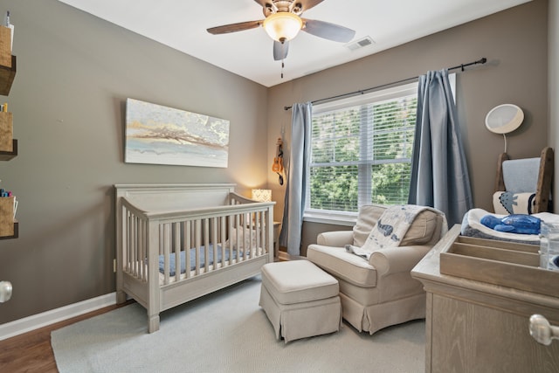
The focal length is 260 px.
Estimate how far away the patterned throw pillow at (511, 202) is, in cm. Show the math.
Endpoints: (492, 202), (534, 204)
Actual size ≈ 30.4 cm
Size in the image = √((534 - 492)² + (204 - 202)²) = 42 px
Depth = focal length · actual size / size in the image = 260 · 30.4 / 42 = 188.2 cm
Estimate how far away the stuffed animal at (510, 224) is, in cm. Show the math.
Endpoints: (479, 221), (541, 225)
Actual size ≈ 23.5 cm
Size in the image = √((541 - 479)² + (225 - 221)²) = 62 px
Depth = focal length · actual size / size in the image = 260 · 23.5 / 62 = 98.5 cm
